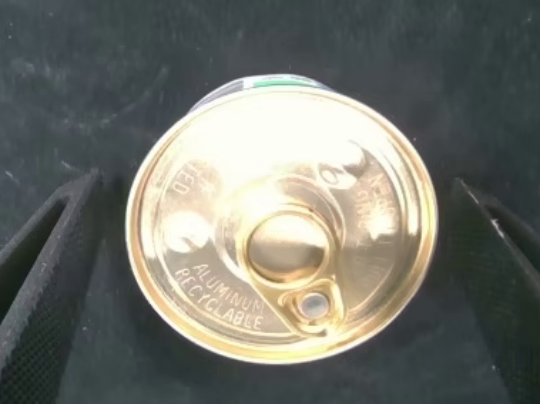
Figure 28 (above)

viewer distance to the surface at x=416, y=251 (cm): 9.6
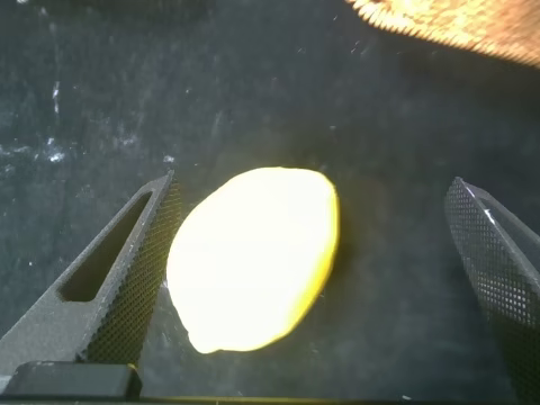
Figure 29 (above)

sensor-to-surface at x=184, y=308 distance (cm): 14.5
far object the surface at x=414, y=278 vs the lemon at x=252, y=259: surface at x=414, y=278
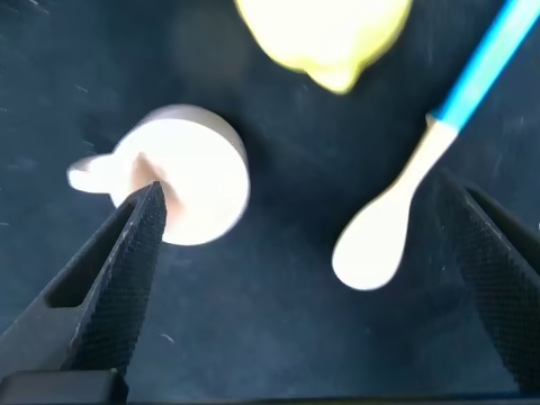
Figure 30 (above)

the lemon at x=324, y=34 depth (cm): 11.7
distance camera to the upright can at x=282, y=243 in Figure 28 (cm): 9.4
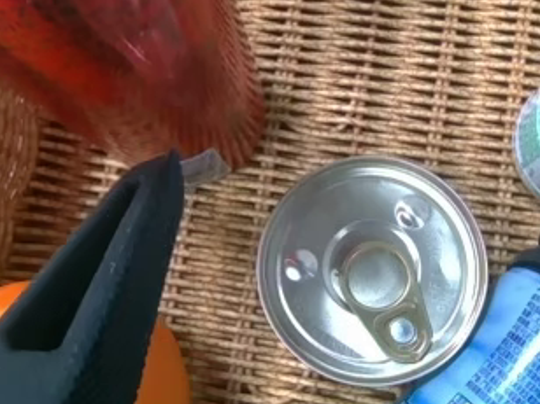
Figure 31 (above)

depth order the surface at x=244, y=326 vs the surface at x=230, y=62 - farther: surface at x=244, y=326
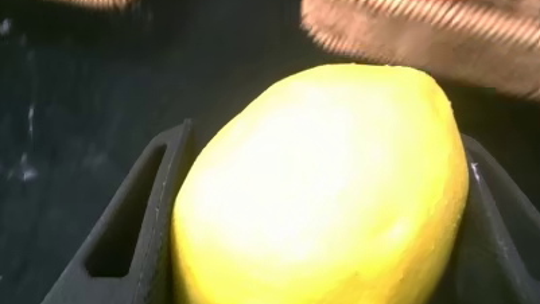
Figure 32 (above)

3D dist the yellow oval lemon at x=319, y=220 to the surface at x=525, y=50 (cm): 13.7
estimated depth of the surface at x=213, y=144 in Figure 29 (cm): 19.4
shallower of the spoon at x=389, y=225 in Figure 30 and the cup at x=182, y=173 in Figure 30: cup
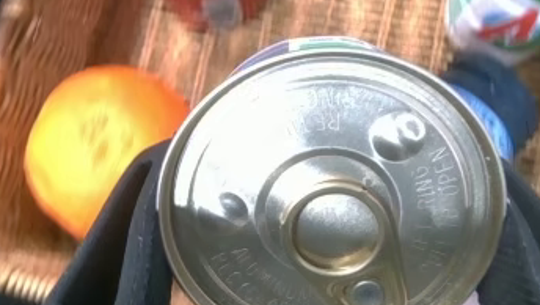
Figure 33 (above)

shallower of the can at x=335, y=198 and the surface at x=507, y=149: can at x=335, y=198
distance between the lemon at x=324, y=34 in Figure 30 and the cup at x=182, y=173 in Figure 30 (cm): 7.8
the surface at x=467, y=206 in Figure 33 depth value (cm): 9.1
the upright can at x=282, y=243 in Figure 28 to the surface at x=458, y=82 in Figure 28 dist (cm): 6.5
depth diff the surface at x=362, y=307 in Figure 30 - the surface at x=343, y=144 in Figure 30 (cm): 4.8
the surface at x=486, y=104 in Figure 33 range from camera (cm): 20.3
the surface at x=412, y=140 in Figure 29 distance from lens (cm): 18.0
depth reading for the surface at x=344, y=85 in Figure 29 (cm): 18.5
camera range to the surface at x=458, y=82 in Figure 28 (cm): 12.1
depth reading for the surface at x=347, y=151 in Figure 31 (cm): 21.0
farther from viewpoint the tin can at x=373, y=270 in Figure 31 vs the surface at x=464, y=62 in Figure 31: surface at x=464, y=62 in Figure 31
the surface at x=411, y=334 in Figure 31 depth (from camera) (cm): 15.9
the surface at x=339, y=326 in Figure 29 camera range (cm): 18.5
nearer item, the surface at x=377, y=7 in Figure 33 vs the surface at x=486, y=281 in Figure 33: surface at x=486, y=281 in Figure 33
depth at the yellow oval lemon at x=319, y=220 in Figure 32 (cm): 7.9
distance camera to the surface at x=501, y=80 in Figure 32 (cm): 20.8
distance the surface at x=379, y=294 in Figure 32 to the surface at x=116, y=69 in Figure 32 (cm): 21.6
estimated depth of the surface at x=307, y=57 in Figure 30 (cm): 12.4
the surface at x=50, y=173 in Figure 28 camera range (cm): 12.5
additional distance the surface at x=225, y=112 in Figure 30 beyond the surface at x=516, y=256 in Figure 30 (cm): 9.1
